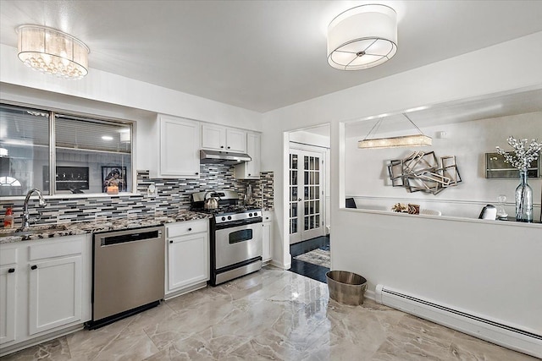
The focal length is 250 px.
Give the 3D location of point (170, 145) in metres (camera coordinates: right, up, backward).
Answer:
(-1.26, 0.44, -3.09)

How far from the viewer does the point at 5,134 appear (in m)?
2.34

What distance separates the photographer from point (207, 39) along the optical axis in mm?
1979

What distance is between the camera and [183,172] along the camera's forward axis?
3.20 metres

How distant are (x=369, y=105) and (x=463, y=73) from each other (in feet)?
2.82

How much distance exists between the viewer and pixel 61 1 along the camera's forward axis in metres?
1.54

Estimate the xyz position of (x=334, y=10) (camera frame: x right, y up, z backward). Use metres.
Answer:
(0.43, 1.13, -1.64)

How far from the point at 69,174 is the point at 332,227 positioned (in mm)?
3102

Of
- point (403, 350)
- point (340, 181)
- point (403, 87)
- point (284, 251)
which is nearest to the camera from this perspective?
point (403, 350)

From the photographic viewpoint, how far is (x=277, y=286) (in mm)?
3135

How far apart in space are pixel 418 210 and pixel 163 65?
3.76 meters

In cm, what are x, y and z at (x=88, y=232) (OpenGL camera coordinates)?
(-165, -47, -222)

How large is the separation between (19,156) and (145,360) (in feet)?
7.41

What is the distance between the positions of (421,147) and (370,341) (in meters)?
3.86

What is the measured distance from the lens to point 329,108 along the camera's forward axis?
3205mm

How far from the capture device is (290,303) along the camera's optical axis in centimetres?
270

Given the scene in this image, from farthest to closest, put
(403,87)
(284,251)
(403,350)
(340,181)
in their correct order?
(284,251) → (340,181) → (403,87) → (403,350)

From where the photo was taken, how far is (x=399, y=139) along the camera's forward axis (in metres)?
3.68

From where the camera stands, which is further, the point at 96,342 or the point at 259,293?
the point at 259,293

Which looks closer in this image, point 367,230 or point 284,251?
point 367,230

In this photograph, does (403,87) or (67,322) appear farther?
(403,87)

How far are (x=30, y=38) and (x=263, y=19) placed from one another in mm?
1643

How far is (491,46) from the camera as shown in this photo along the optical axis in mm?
2076
